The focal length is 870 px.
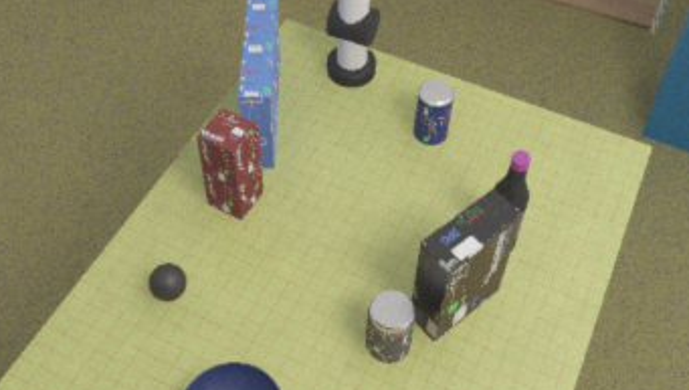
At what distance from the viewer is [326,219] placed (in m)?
1.547

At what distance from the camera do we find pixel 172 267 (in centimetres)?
141.3

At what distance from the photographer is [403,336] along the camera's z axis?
4.324 ft

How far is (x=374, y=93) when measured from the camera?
1730mm

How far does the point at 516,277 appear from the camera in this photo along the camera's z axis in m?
1.485

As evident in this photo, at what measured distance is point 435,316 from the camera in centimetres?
135.4

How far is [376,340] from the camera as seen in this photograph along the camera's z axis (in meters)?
1.336

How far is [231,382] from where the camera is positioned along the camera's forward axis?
1.346 metres
